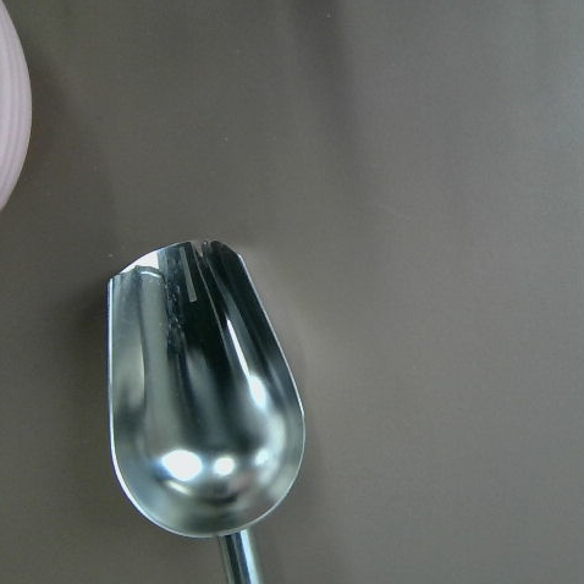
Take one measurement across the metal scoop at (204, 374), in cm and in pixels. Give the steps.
True span ≈ 14.9 cm
Opposite edges: (201, 242), (209, 536)
Span in the image = sqrt((209 - 201)^2 + (536 - 242)^2) = 294 px
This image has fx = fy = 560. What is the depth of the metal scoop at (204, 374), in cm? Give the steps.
Distance = focal length * true span / span in the image = 560 * 14.9 / 294 = 28.4 cm
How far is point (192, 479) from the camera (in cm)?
29.4
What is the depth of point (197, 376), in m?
0.291
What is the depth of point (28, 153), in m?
0.299
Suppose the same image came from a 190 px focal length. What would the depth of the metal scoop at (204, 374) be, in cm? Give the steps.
Distance = focal length * true span / span in the image = 190 * 14.9 / 294 = 9.6 cm
